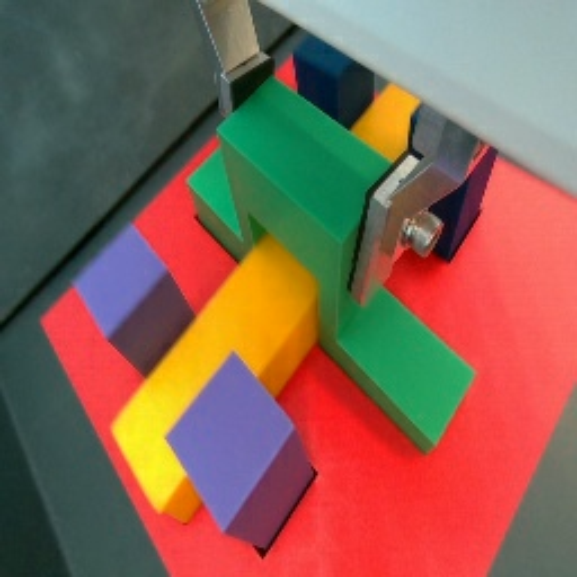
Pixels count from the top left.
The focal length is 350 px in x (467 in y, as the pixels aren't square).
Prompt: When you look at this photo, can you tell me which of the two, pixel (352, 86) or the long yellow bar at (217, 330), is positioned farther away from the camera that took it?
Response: I'd go with pixel (352, 86).

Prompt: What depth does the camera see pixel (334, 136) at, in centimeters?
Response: Close to 13.6 centimeters.

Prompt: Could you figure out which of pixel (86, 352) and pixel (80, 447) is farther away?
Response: Pixel (80, 447) sits farther back.

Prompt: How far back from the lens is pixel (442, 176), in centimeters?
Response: The camera is 10.0 centimeters from pixel (442, 176).

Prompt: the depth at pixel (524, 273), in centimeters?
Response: I'd say 17.1 centimeters.

